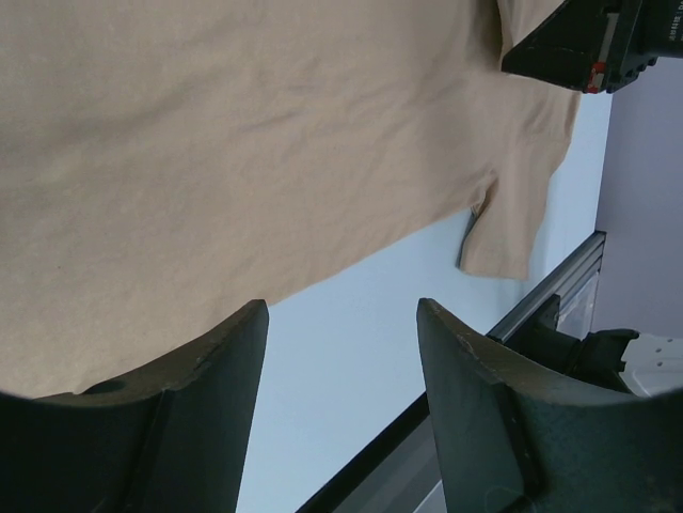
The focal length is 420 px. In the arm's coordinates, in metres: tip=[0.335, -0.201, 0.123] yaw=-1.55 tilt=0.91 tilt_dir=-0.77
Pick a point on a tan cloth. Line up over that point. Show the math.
Tan cloth: at (207, 155)
Where the gripper would land: (202, 249)
Offset right in the image ≈ 0.008 m
Offset up in the image ≈ 0.051 m
Image right, in the arm's axes = (cos(yaw), sin(yaw)) = (cos(-1.55), sin(-1.55)) = (0.021, -1.000)
Image up, in the arm's axes = (-sin(yaw), cos(yaw)) = (1.000, 0.021)
Move = offset right · image right + offset up · image up = 0.008 · (0.021, -1.000) + 0.051 · (1.000, 0.021) = (0.051, -0.007) m
New position = tip + move = (0.335, -0.201) + (0.051, -0.007) = (0.386, -0.208) m
Distance to move = √(0.051² + (-0.007)²) = 0.051 m
Lined up before moving (within 0.02 m)? 0.051 ≥ 0.02, so no
